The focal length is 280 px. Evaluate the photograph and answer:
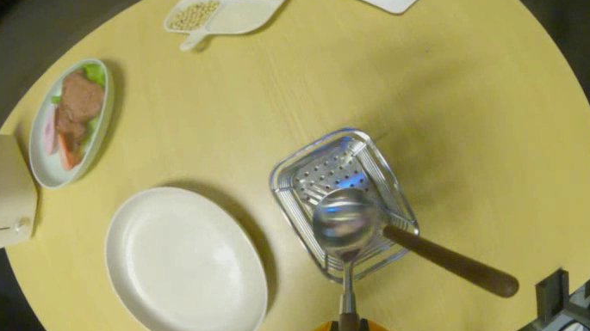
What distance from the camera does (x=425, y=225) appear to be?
25.2 cm

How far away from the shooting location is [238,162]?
287mm

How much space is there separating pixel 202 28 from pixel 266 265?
0.33 meters

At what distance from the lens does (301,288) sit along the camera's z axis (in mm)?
258

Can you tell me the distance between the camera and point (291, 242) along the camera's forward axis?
0.877 ft

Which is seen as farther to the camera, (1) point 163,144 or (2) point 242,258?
(1) point 163,144

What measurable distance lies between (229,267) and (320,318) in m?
0.11

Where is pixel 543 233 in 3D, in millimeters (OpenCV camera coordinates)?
(293, 79, 230)

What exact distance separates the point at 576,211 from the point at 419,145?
0.25 metres

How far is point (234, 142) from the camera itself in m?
0.29

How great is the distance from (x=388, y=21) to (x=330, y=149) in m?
0.20

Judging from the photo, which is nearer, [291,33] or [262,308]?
[262,308]

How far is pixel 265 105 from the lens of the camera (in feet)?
0.96

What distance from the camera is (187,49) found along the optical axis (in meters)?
0.31

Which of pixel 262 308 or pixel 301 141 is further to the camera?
pixel 301 141

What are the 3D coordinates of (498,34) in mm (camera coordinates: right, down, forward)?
(252, -227, 273)

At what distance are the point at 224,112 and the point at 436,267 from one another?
29.3 centimetres

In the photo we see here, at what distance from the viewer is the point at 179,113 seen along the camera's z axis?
0.30 metres

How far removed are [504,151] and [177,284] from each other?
404mm

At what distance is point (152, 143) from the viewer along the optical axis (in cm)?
30.4

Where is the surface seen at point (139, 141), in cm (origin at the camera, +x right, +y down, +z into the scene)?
(-18.9, -4.2, 30.7)
